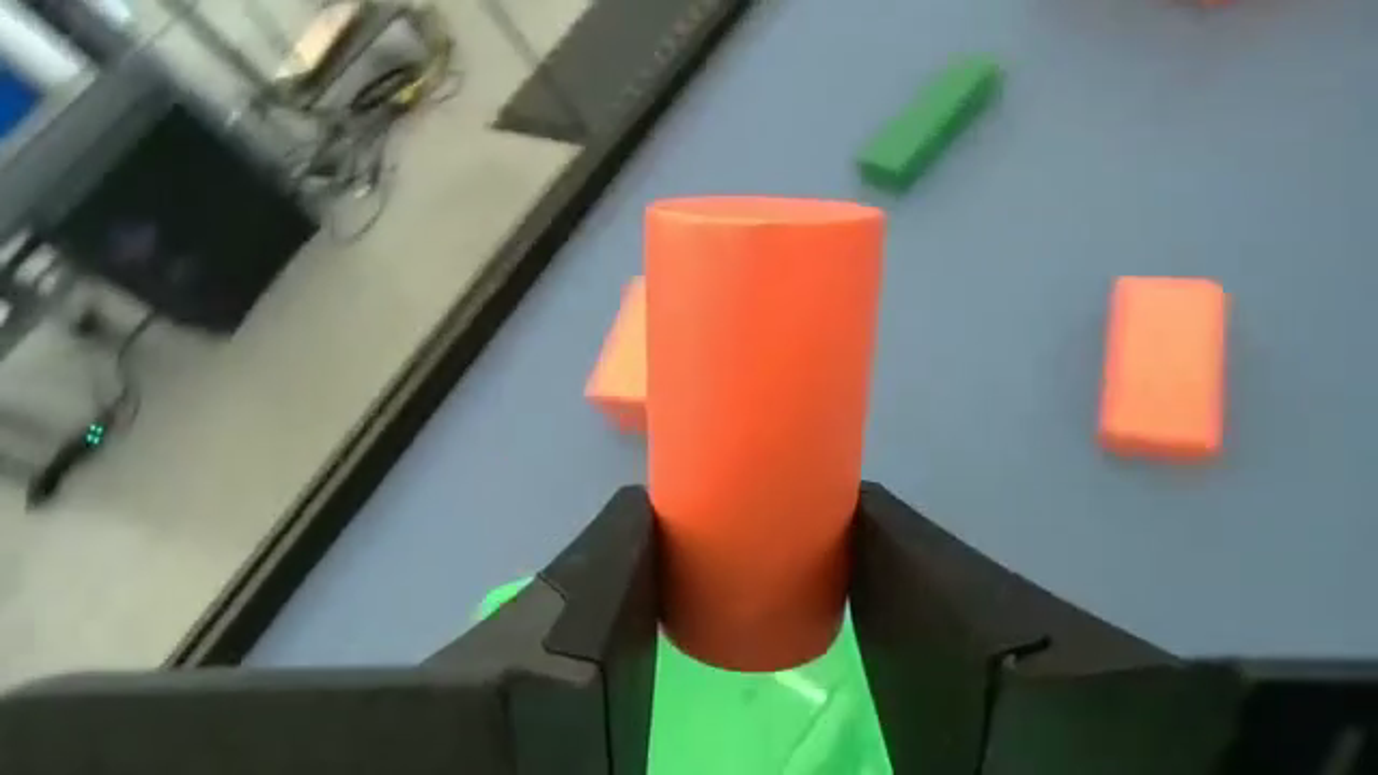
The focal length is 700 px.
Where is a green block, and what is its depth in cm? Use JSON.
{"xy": [907, 147], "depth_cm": 30.9}
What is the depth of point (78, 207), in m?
1.713
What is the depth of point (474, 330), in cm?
36.0
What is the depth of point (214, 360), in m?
2.049
